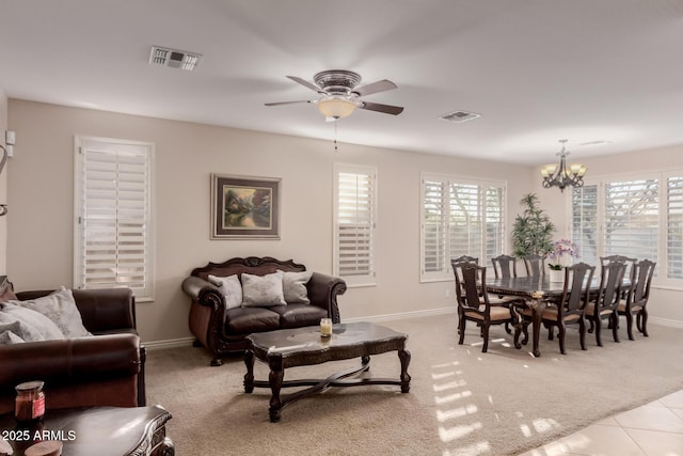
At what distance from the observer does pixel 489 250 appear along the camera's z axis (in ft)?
25.9

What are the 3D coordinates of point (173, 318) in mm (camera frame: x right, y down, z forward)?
(-1955, 1055, 5129)

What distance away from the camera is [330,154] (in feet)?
20.5

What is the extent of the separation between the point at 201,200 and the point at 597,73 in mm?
4243

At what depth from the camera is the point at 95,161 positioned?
473cm

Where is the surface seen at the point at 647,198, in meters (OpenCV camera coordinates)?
(4.70, -0.46, 6.78)

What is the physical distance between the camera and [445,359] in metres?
4.66

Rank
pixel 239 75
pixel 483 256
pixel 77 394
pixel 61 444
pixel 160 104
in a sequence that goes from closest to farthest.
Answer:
1. pixel 61 444
2. pixel 77 394
3. pixel 239 75
4. pixel 160 104
5. pixel 483 256

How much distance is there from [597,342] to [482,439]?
3.20 m

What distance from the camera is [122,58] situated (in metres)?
3.31

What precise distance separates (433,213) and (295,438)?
4997 mm

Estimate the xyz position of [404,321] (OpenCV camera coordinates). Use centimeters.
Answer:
(96, 141, 663)

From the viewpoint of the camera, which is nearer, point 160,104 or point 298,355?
point 298,355

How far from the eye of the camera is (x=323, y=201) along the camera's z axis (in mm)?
6184

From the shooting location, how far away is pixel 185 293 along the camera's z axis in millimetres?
5125

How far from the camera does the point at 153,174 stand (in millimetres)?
5016

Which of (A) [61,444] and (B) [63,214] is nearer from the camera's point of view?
(A) [61,444]

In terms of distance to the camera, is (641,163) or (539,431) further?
(641,163)

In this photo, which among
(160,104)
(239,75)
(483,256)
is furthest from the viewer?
(483,256)

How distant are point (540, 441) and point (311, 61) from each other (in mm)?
3065

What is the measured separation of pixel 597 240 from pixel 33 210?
796 cm

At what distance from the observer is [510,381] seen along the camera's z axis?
3986mm

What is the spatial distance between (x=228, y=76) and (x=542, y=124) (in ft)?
12.0
